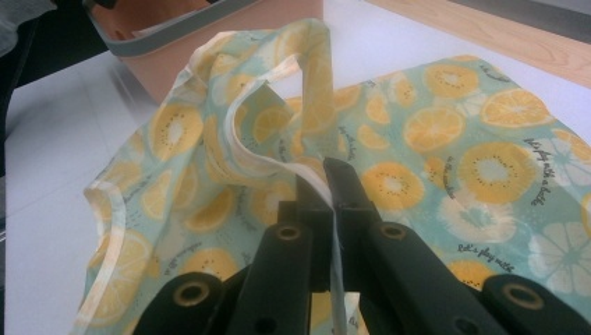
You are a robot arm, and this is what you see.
The spot at (485, 25) vs the spot at (183, 17): is the first one nearer the camera? Yes or no? -> No
The spot at (448, 48) vs the spot at (496, 152): is the first one nearer the camera? Yes or no? -> No
The spot at (378, 27) vs the spot at (32, 243): is the first one nearer the camera? Yes or no? -> No
From where this photo was taken, how far away is the spot at (403, 99) (mm)? Number only. -> 283
From the spot at (403, 99), how far is the spot at (378, 27) (mm)? Number only. -> 153
